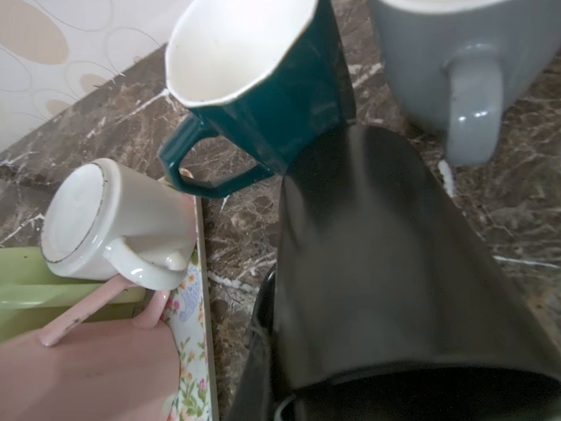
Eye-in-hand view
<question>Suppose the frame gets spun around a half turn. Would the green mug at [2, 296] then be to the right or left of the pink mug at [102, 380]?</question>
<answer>right</answer>
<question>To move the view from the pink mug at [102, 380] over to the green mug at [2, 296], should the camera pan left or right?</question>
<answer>left</answer>
